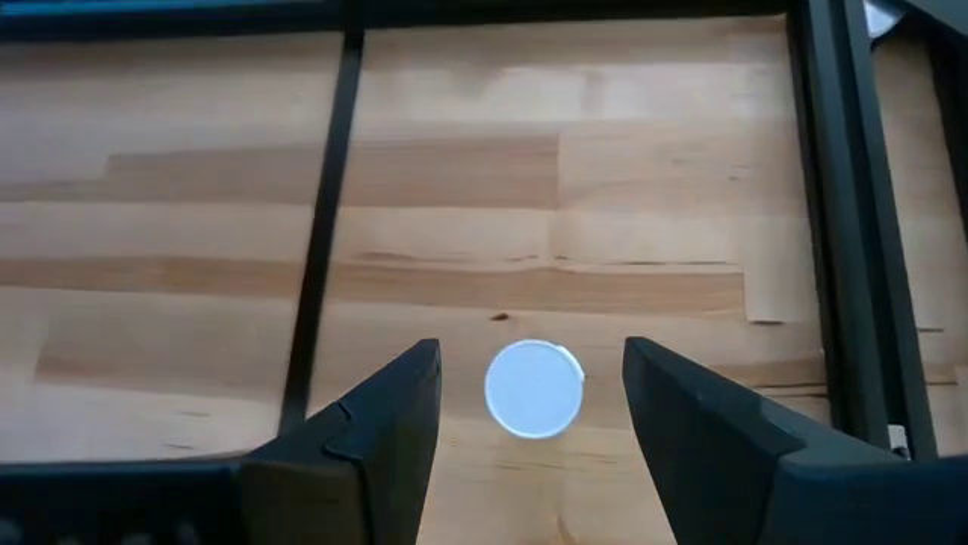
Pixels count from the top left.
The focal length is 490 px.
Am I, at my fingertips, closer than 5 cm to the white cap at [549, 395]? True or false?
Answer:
true
